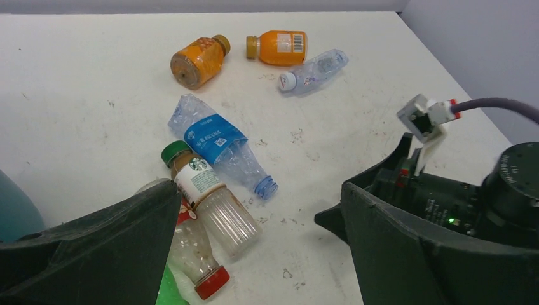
**Quick question, how long is the orange bottle near column 197, row 60?
a: 0.393 meters
b: 0.218 meters
c: 0.121 meters**
c

**What distance is the white cap near column 286, row 77 from the camera at?
a: 0.127 meters
b: 0.497 meters
c: 0.251 meters**
b

**How far is the orange bottle near column 197, row 60 from the white cap near column 286, row 77?
a: 0.159 meters
b: 0.096 meters
c: 0.434 meters
d: 0.262 meters**
a

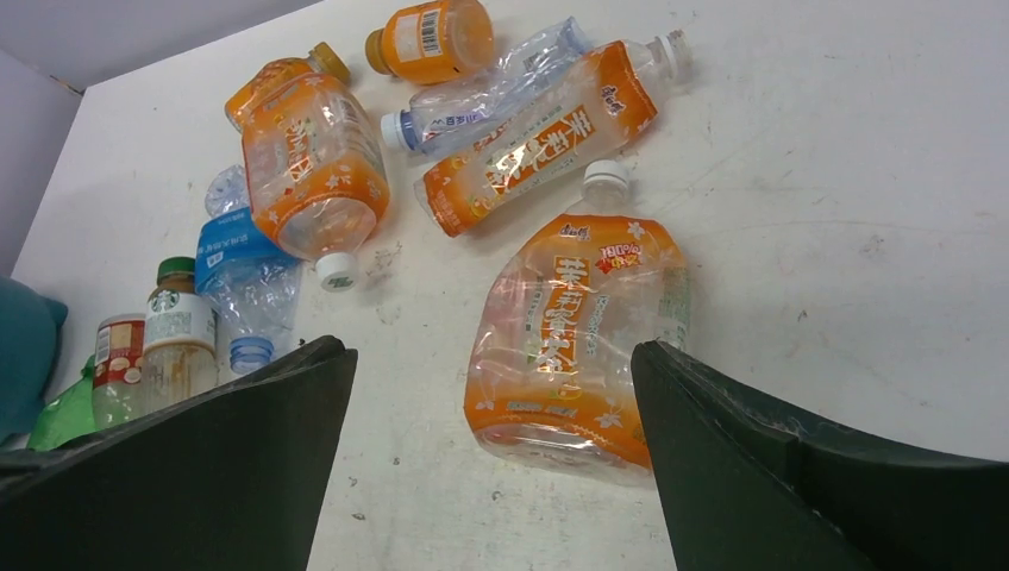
**What distance is the small white cap near column 390, row 124 from the camera at?
a: 2.084 meters
b: 1.216 meters
c: 0.710 meters
d: 0.414 meters**
d

**How far is the orange bottle near column 309, row 143 from the small white cap near column 390, row 124?
a: 0.047 meters
b: 0.032 meters
c: 0.068 meters
d: 0.022 meters**
c

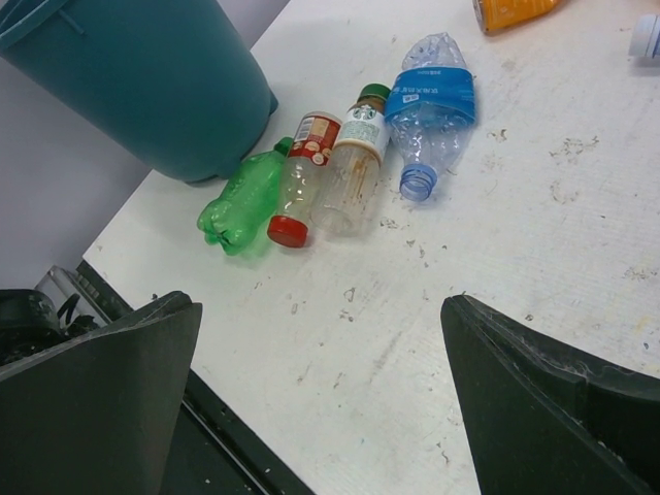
**What distance is the blue-labelled bottle near column 432, row 102 from the camera at?
a: 0.269 meters
b: 0.679 meters
c: 0.428 meters**
c

**How far is the green bottle near column 232, row 219 from the blue-labelled bottle near column 432, row 102?
a: 0.230 meters
b: 0.069 meters
c: 0.126 meters**
a

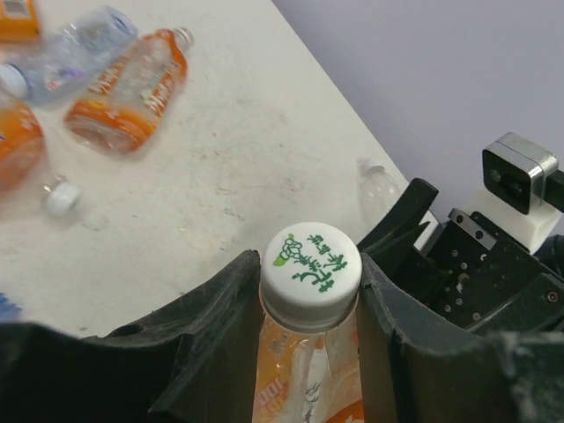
**What distance is the small white cap near column 310, row 269 from the camera at?
a: 0.069 meters
b: 0.042 meters
c: 0.112 meters**
c

